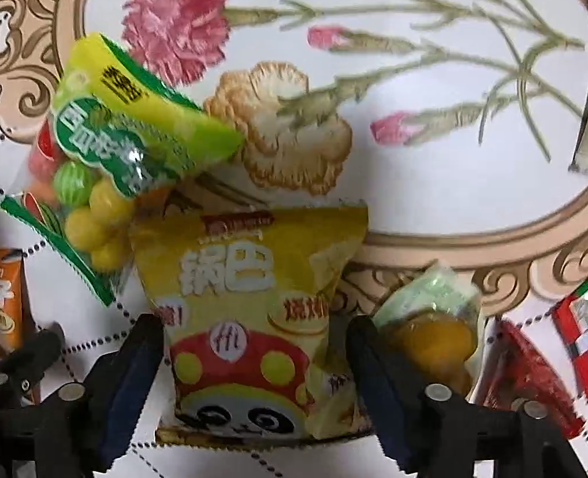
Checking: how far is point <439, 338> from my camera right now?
approximately 10.4 centimeters
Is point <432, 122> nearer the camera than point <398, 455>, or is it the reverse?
point <398, 455>
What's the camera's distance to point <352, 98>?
approximately 10.7 centimeters
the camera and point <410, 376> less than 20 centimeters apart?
yes
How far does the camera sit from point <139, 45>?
approximately 10.9 centimeters
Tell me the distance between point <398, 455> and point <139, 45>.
approximately 15.2 centimeters
